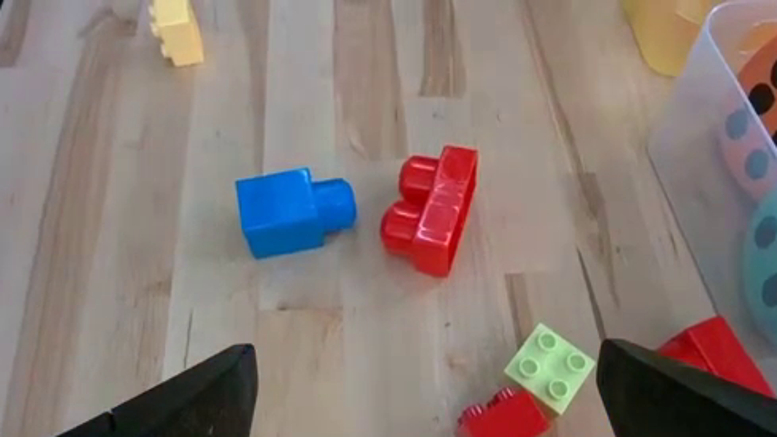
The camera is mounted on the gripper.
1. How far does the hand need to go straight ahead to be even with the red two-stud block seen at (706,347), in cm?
11.2
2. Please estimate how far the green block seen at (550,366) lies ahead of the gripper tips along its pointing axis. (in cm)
11.4
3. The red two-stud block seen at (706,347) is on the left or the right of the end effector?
right
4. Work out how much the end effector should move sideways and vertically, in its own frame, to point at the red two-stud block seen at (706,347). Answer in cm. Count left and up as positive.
-13.1, -5.4
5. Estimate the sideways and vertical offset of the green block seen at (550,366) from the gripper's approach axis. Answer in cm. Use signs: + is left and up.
-6.2, -6.4
